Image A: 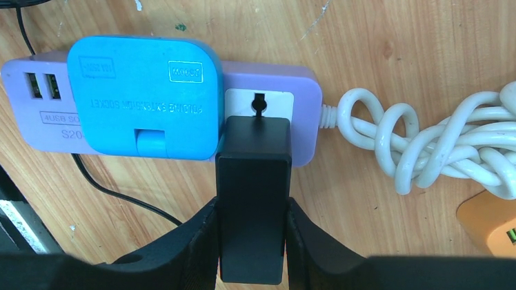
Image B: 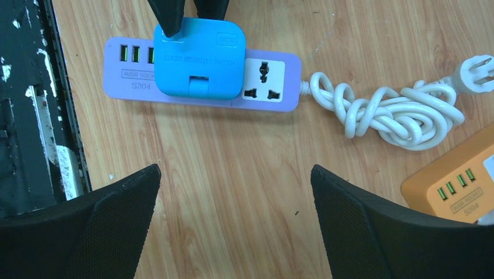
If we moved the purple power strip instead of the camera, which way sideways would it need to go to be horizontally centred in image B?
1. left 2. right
2.
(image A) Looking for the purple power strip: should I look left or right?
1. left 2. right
1.
